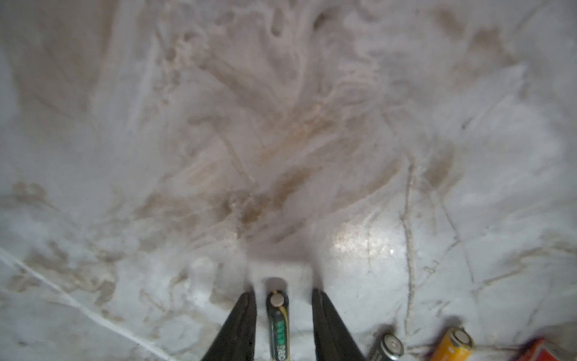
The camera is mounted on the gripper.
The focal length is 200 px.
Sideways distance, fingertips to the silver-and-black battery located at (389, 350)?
right by 2.0 inches
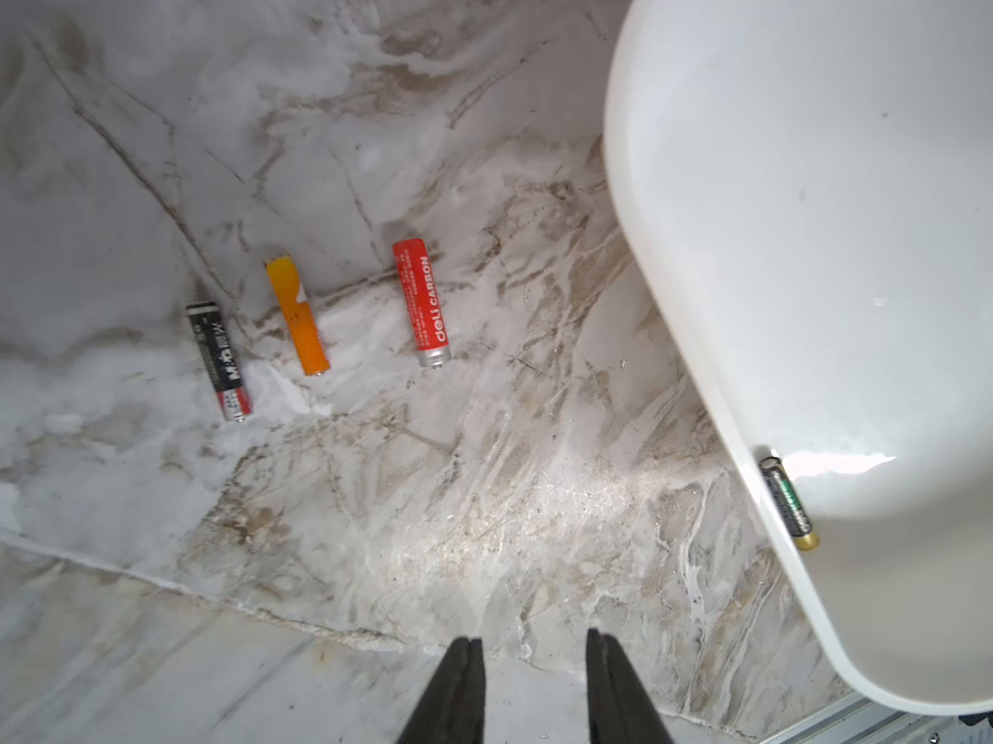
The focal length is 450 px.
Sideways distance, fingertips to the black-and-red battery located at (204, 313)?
left by 4.9 inches
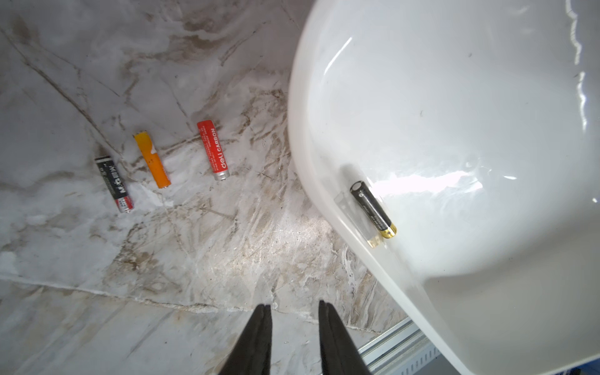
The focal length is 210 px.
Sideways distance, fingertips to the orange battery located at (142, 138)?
left by 4.7 inches
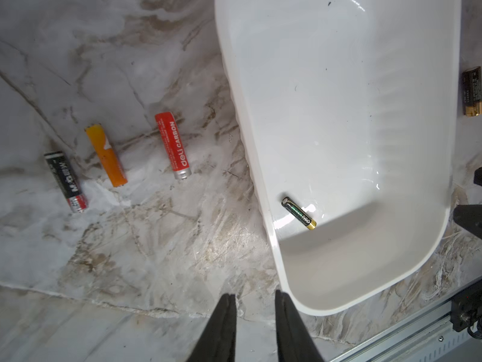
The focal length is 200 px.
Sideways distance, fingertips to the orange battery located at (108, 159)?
left by 4.3 inches
